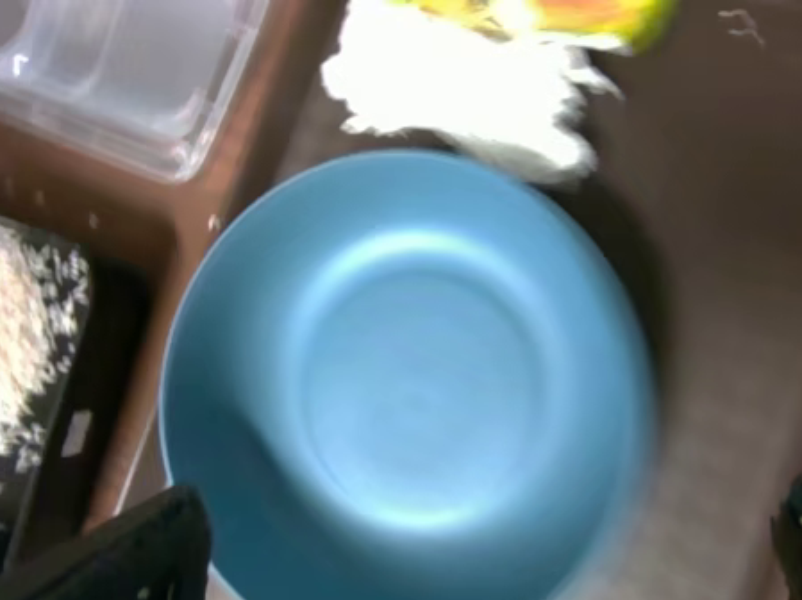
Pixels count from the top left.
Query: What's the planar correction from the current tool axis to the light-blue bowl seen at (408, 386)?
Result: left 3.7 cm and down 7.0 cm
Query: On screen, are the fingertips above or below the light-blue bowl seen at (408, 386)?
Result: below
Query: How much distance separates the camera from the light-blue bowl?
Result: 27.1 cm
